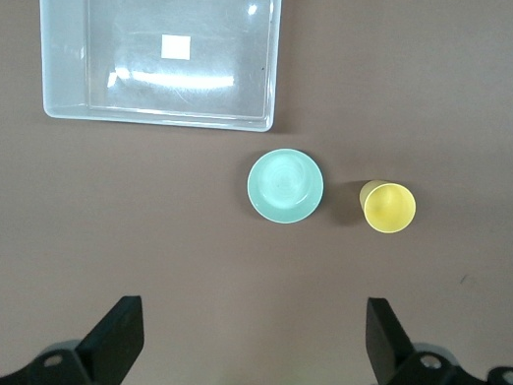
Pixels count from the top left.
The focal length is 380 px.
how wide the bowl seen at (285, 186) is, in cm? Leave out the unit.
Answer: 12.5
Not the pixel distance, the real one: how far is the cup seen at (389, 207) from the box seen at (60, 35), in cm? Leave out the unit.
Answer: 55.0
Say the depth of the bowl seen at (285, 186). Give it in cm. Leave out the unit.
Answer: 64.0
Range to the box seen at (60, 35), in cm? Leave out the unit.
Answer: 53.9
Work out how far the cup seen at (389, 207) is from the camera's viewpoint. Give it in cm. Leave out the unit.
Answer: 59.9
